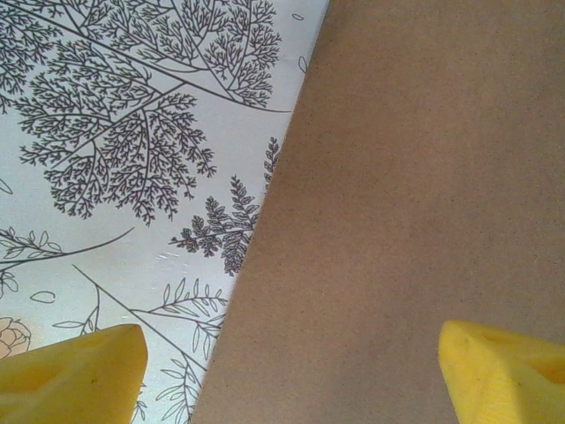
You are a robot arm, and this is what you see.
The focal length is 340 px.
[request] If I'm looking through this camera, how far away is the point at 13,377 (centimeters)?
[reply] That's 6.9 cm.
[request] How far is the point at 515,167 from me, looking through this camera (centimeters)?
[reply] It's 16.9 cm away.
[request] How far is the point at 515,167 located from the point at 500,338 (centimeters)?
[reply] Best guess: 12.3 cm.
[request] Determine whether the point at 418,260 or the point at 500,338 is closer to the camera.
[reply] It looks like the point at 500,338 is nearer.
